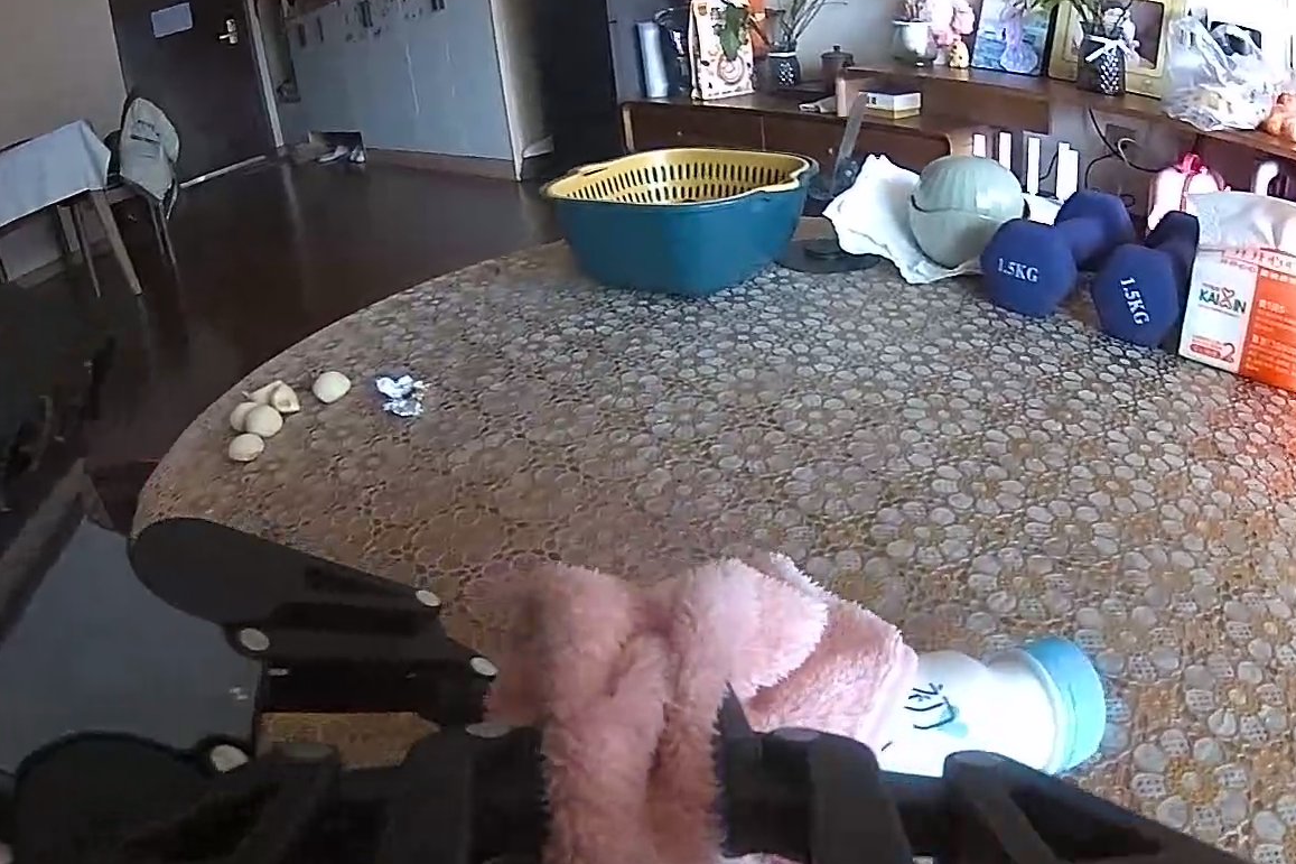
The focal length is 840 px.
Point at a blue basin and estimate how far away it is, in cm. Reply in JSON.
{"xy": [680, 232], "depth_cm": 52.1}
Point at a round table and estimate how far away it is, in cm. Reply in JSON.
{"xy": [887, 434], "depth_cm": 39.8}
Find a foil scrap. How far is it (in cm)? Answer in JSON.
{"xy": [400, 395], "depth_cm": 48.8}
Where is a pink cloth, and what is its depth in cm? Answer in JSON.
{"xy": [663, 670], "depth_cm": 11.7}
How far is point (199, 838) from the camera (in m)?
0.069
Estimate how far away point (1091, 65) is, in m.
1.467
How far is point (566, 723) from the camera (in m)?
0.104
